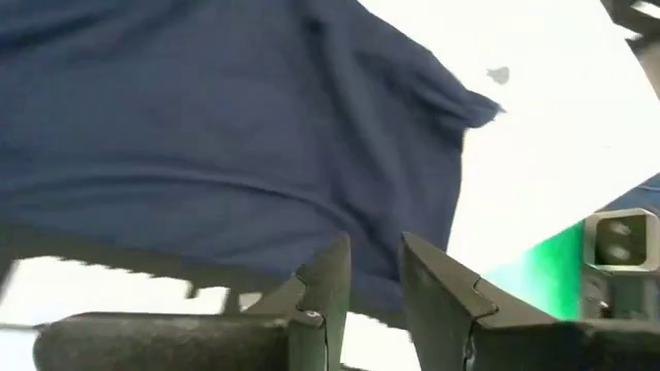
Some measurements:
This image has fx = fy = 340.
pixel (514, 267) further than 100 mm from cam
yep
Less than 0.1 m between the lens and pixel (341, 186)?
nope
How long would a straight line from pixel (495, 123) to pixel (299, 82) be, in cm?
16.7 cm
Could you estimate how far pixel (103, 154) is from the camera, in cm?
18.7 cm
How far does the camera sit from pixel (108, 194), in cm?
18.7 cm
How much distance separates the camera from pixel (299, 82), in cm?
23.7 cm
